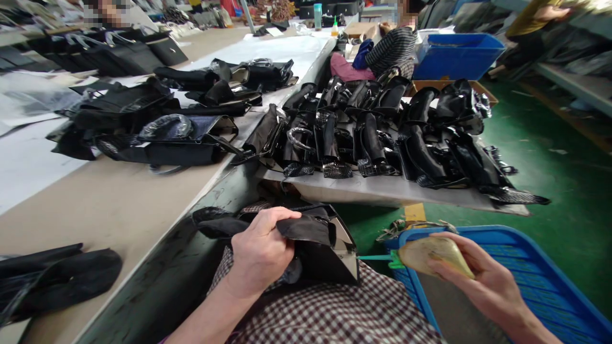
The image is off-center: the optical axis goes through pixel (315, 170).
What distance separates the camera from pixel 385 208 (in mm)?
1085

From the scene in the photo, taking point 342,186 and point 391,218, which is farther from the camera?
point 391,218

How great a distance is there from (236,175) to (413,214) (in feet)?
3.854

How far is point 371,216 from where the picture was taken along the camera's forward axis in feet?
3.493

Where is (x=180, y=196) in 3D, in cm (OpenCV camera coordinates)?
(-33.8, 8.7, 37.4)

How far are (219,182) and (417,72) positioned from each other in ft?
6.108

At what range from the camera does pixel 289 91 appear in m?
0.717

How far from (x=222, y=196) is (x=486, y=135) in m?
2.085

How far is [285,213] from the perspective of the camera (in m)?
0.209

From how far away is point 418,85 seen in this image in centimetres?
120.7

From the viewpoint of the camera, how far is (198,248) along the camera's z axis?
0.387m

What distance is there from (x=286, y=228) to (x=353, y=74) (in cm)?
150.8

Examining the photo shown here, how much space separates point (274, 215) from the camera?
0.643 ft

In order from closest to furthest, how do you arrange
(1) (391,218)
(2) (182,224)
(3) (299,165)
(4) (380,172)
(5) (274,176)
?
(2) (182,224) < (4) (380,172) < (3) (299,165) < (5) (274,176) < (1) (391,218)

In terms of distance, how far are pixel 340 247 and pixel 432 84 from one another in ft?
5.689

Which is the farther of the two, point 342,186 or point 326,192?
point 326,192

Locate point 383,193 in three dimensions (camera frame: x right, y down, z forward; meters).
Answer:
(0.222, 0.101, 0.486)

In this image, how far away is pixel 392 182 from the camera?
1.681 feet

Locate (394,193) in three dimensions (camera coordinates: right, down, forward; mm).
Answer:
(257, 101, 485)

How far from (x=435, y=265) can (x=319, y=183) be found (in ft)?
1.207

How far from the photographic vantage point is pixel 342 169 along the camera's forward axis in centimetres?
47.4

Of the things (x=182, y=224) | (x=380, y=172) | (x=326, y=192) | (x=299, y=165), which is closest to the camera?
(x=182, y=224)

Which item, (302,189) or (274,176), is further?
(302,189)
